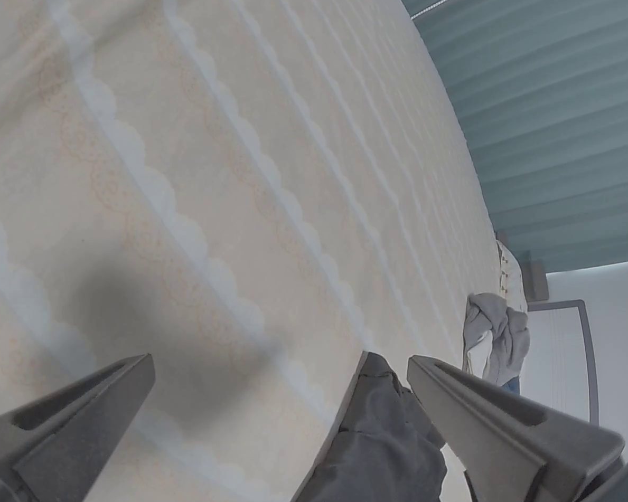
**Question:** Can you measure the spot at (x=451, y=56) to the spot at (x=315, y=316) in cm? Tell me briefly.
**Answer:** Measured point to point, the spot at (x=451, y=56) and the spot at (x=315, y=316) are 156.0 cm apart.

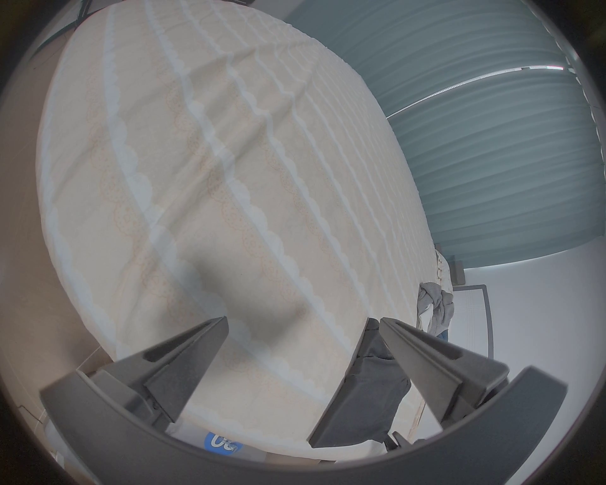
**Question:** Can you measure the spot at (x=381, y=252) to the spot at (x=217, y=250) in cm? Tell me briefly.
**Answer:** Measured point to point, the spot at (x=381, y=252) and the spot at (x=217, y=250) are 30.6 cm apart.

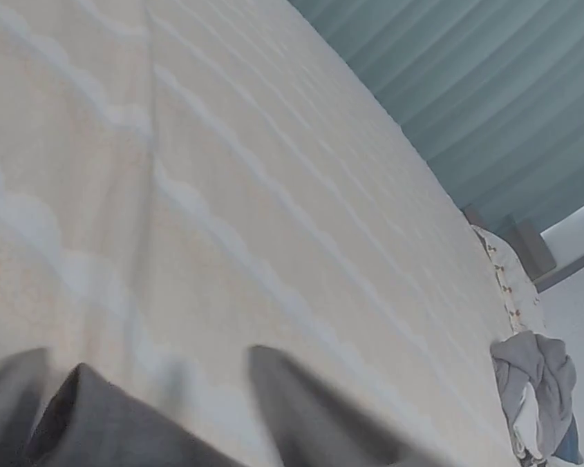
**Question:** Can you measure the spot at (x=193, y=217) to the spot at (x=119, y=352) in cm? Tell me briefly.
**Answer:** Measured point to point, the spot at (x=193, y=217) and the spot at (x=119, y=352) are 7.9 cm apart.

